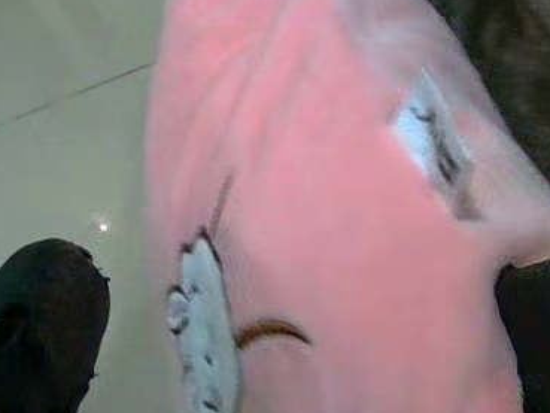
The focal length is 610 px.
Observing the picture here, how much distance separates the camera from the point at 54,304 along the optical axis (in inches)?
3.09

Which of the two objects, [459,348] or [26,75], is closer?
[459,348]

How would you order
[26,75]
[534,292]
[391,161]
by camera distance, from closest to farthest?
[534,292] < [391,161] < [26,75]

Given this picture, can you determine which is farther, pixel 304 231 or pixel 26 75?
pixel 26 75

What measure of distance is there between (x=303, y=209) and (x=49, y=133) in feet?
2.417

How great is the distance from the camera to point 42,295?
7.6 centimetres

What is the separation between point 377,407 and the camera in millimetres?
101

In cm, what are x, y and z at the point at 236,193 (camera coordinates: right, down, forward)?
(-0.9, -0.3, 14.6)

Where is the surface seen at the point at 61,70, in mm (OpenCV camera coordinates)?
(-308, -196, 866)

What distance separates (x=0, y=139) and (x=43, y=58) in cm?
15.9

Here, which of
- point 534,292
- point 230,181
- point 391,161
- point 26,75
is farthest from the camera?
point 26,75

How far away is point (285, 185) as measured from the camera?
0.131 metres

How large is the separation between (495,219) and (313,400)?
4.8 cm

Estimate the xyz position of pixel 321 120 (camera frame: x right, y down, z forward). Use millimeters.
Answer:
(10, -19, 132)

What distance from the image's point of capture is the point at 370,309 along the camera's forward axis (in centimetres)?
10.6

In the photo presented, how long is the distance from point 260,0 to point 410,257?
4.05 inches

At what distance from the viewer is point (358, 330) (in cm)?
10.7

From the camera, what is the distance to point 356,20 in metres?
0.149

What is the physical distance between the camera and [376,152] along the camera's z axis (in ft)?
0.390

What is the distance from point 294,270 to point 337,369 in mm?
22

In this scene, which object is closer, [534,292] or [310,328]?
[534,292]

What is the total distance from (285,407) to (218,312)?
0.036m

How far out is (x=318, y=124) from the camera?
13.2cm
